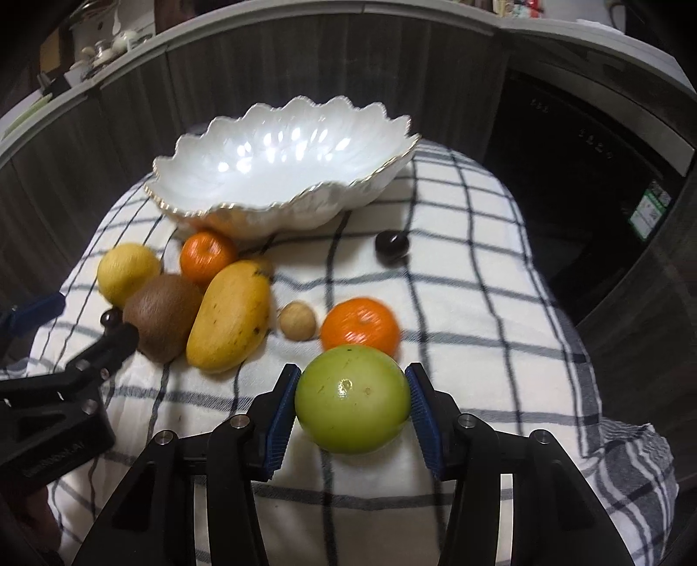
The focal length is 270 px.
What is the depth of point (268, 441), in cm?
6.8
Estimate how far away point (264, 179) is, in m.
0.285
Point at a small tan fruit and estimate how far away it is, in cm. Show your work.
Location: (296, 319)
Endpoints: (297, 301), (297, 341)
Size in pixels = 341 - 301 = 40 px
Actual size ≈ 2.4 cm
Depth = focal length × actual size / size in pixels = 270 × 2.4 / 40 = 16.2 cm
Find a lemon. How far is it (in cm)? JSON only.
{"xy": [126, 266], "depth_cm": 15.4}
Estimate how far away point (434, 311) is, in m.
0.186
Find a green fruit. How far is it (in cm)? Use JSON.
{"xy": [352, 394], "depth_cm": 8.7}
